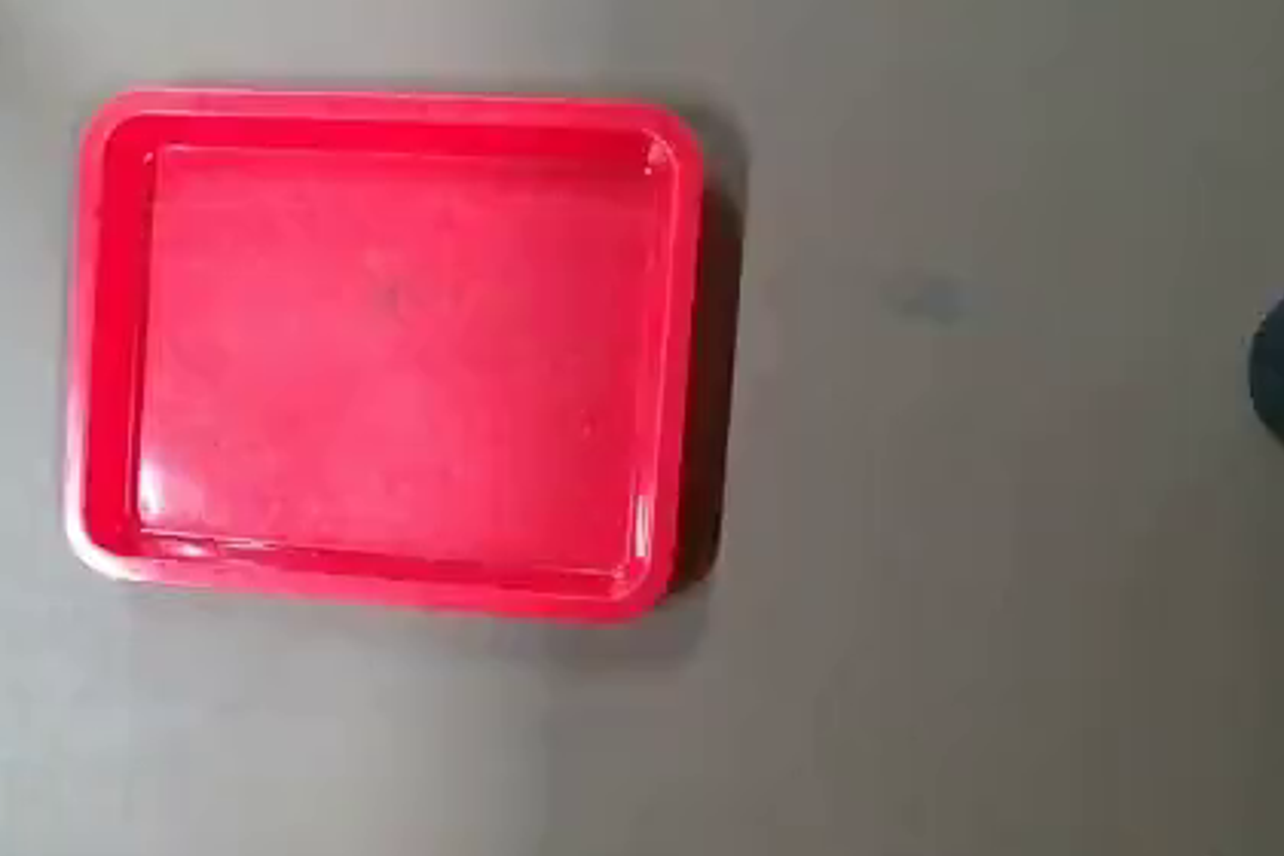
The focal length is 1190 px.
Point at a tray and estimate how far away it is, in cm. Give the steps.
Position in the image: (389, 346)
Edge pixels: (68, 327), (727, 369)
Span in the image = √((727 − 68)² + (369 − 327)²) = 660 px
Actual span ≈ 35.6 cm
Distance = focal length × actual span / span in the image = 1190 × 35.6 / 660 = 64.2 cm
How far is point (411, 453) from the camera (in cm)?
64.6
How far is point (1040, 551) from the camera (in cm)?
60.6
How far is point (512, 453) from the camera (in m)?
0.638
